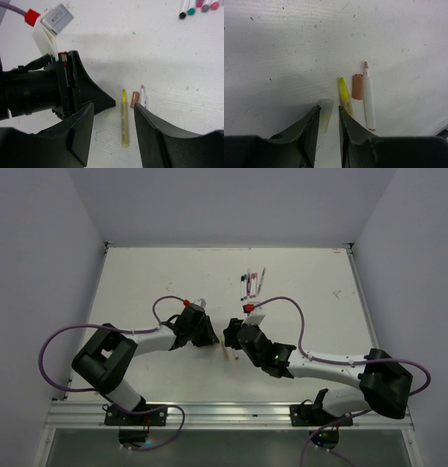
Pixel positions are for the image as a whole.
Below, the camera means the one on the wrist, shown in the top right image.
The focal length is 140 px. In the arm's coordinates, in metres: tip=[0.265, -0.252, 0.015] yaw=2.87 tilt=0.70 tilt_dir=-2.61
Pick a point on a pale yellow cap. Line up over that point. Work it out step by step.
Pale yellow cap: pixel (326, 115)
Going straight down, the gripper lands at: (326, 104)
Error right in the picture ≈ -0.002 m
Error up in the picture ≈ -0.014 m
Picture right, in the arm's axes = (cos(yaw), sin(yaw)) = (cos(2.87), sin(2.87)) = (-0.963, 0.268)
Picture up, in the arm's axes = (-sin(yaw), cos(yaw)) = (-0.268, -0.963)
Move = error right * picture right + error up * picture up = -0.002 * (-0.963, 0.268) + (-0.014) * (-0.268, -0.963) = (0.006, 0.013) m
New position = tip + move = (0.265, -0.252) + (0.006, 0.013) = (0.271, -0.239) m
Distance to move = sqrt(0.006^2 + 0.013^2) = 0.014 m
Lined up already (within 0.02 m)? 0.014 < 0.02, so yes
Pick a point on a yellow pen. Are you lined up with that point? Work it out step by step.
Yellow pen: pixel (345, 98)
Going straight down, the gripper lands at: (326, 104)
Error right in the picture ≈ 0.021 m
Error up in the picture ≈ 0.005 m
Picture right, in the arm's axes = (cos(yaw), sin(yaw)) = (cos(2.87), sin(2.87)) = (-0.963, 0.268)
Picture up, in the arm's axes = (-sin(yaw), cos(yaw)) = (-0.268, -0.963)
Move = error right * picture right + error up * picture up = 0.021 * (-0.963, 0.268) + 0.005 * (-0.268, -0.963) = (-0.022, 0.001) m
New position = tip + move = (0.265, -0.252) + (-0.022, 0.001) = (0.243, -0.251) m
Distance to move = sqrt((-0.022)^2 + 0.001^2) = 0.022 m
Lined up (within 0.02 m)? 0.022 >= 0.02, so no
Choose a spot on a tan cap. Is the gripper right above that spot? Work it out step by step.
Tan cap: pixel (357, 86)
Going straight down, the gripper lands at: (326, 104)
Error right in the picture ≈ 0.038 m
Error up in the picture ≈ 0.016 m
Picture right, in the arm's axes = (cos(yaw), sin(yaw)) = (cos(2.87), sin(2.87)) = (-0.963, 0.268)
Picture up, in the arm's axes = (-sin(yaw), cos(yaw)) = (-0.268, -0.963)
Move = error right * picture right + error up * picture up = 0.038 * (-0.963, 0.268) + 0.016 * (-0.268, -0.963) = (-0.041, -0.005) m
New position = tip + move = (0.265, -0.252) + (-0.041, -0.005) = (0.224, -0.257) m
Distance to move = sqrt((-0.041)^2 + (-0.005)^2) = 0.041 m
Lined up (within 0.02 m)? 0.041 >= 0.02, so no
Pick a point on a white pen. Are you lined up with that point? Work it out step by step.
White pen: pixel (368, 105)
Going straight down, the gripper lands at: (326, 104)
Error right in the picture ≈ 0.060 m
Error up in the picture ≈ -0.015 m
Picture right, in the arm's axes = (cos(yaw), sin(yaw)) = (cos(2.87), sin(2.87)) = (-0.963, 0.268)
Picture up, in the arm's axes = (-sin(yaw), cos(yaw)) = (-0.268, -0.963)
Move = error right * picture right + error up * picture up = 0.060 * (-0.963, 0.268) + (-0.015) * (-0.268, -0.963) = (-0.054, 0.031) m
New position = tip + move = (0.265, -0.252) + (-0.054, 0.031) = (0.211, -0.221) m
Distance to move = sqrt((-0.054)^2 + 0.031^2) = 0.062 m
Lined up (within 0.02 m)? 0.062 >= 0.02, so no
